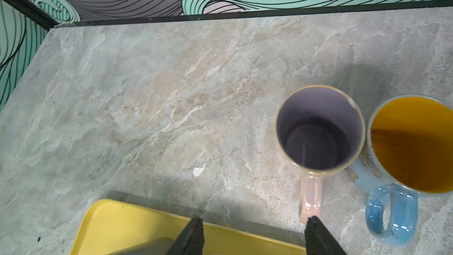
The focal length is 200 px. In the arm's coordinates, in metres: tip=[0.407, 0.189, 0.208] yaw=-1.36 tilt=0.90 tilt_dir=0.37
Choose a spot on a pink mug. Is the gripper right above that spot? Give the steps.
Pink mug: pixel (319, 127)
Going straight down, the gripper lands at: (279, 214)
Offset right in the image ≈ 0.069 m
Offset up in the image ≈ 0.112 m
Image right, in the arm's axes = (cos(yaw), sin(yaw)) = (cos(-1.36), sin(-1.36)) = (0.209, -0.978)
Image up, in the arm's axes = (-sin(yaw), cos(yaw)) = (0.978, 0.209)
Move = offset right × image right + offset up × image up = 0.069 × (0.209, -0.978) + 0.112 × (0.978, 0.209) = (0.124, -0.044) m
New position = tip + move = (0.407, 0.189) + (0.124, -0.044) = (0.531, 0.145) m
Distance to move = √(0.124² + (-0.044)²) = 0.132 m
Lined up (within 0.02 m)? 0.132 ≥ 0.02, so no
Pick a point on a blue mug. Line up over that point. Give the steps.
Blue mug: pixel (422, 145)
Going straight down, the gripper lands at: (279, 214)
Offset right in the image ≈ 0.170 m
Offset up in the image ≈ 0.068 m
Image right, in the arm's axes = (cos(yaw), sin(yaw)) = (cos(-1.36), sin(-1.36)) = (0.209, -0.978)
Image up, in the arm's axes = (-sin(yaw), cos(yaw)) = (0.978, 0.209)
Move = offset right × image right + offset up × image up = 0.170 × (0.209, -0.978) + 0.068 × (0.978, 0.209) = (0.102, -0.152) m
New position = tip + move = (0.407, 0.189) + (0.102, -0.152) = (0.509, 0.037) m
Distance to move = √(0.102² + (-0.152)²) = 0.183 m
Lined up to begin with (within 0.02 m)? 0.183 ≥ 0.02, so no
